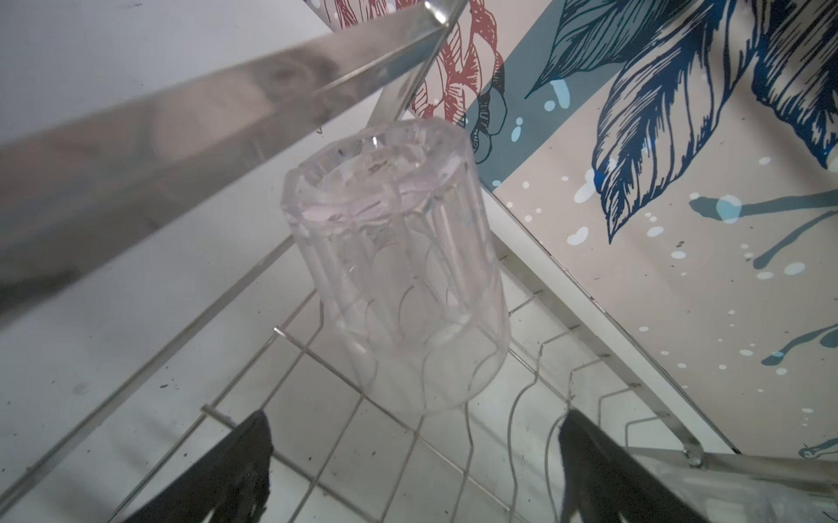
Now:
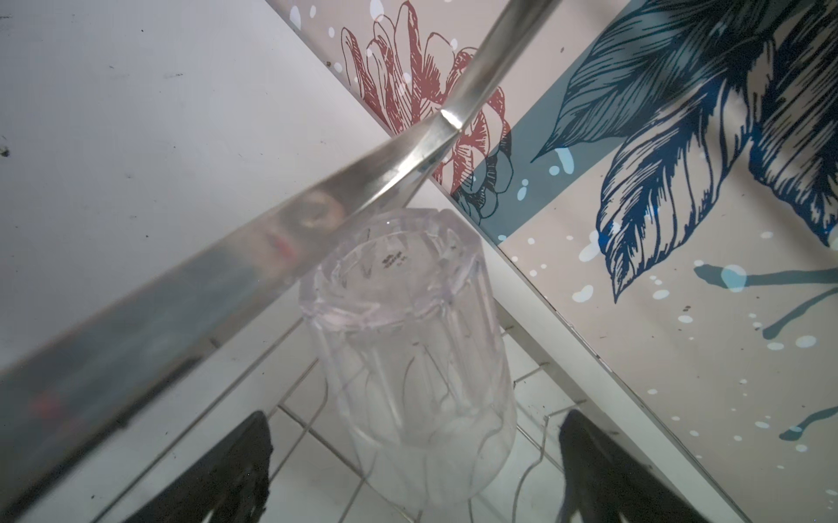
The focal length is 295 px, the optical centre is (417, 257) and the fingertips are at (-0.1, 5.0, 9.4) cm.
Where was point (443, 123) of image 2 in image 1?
[424, 15]
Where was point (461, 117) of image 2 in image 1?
[443, 14]
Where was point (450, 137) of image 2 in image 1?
[433, 31]
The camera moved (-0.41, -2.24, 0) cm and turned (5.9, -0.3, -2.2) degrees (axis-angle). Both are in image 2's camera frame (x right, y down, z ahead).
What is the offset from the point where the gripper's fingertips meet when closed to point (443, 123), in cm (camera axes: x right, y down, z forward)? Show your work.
Same point in image 1: (424, 15)
Lens distortion: small
Without the rotation = (424, 15) rotated by (-5.9, 0.3, 2.2) degrees = (433, 62)
Parallax in y = 62 - 123 = -61 px
Pixels from centre = 62 - 257 = -195 px
Depth = (focal length × move down - pixels from centre × move ahead) / parallax = (295 × (-2.24) - (-195) × 0) / (-61) = (-660.8 - 0) / (-61) = -660.8 / (-61) = 10.8 cm
Right of the camera ≈ 1.0 cm
Down from the camera ≈ -4.6 cm
Offset = (right, down, depth) - fingertips = (1.0, -4.6, 10.8) - (-0.1, 5.0, 9.4) = (1.1, -9.6, 1.4) cm
If I closed now, would that point be between the fingertips? no
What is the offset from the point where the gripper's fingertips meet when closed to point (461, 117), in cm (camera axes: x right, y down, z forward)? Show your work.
Same point in image 1: (443, 14)
Lens distortion: small
Without the rotation = (443, 14) rotated by (-5.9, 0.3, 2.2) degrees = (451, 62)
Parallax in y = 62 - 117 = -55 px
Pixels from centre = 62 - 257 = -195 px
Depth = (focal length × move down - pixels from centre × move ahead) / parallax = (295 × (-2.24) - (-195) × 0) / (-55) = (-660.8 - 0) / (-55) = -660.8 / (-55) = 12.0 cm
Right of the camera ≈ 1.8 cm
Down from the camera ≈ -5.3 cm
Offset = (right, down, depth) - fingertips = (1.8, -5.3, 12.0) - (-0.1, 5.0, 9.4) = (1.9, -10.3, 2.6) cm
If I closed now, would that point be between the fingertips? no
